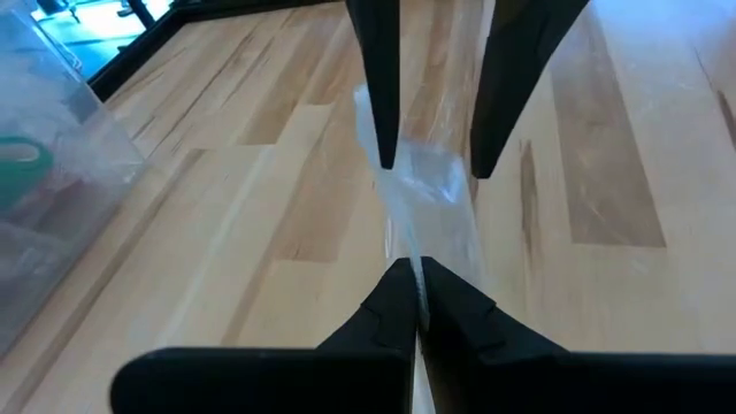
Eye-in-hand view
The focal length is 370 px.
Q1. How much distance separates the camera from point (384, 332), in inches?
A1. roughly 2.5 in

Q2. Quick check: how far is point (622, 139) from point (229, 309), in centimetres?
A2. roughly 27.4 cm

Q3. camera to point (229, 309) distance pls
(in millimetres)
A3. roughly 225 mm

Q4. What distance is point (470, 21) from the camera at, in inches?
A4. roughly 15.1 in

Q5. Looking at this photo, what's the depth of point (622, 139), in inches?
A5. roughly 9.5 in

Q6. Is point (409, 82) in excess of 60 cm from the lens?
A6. no

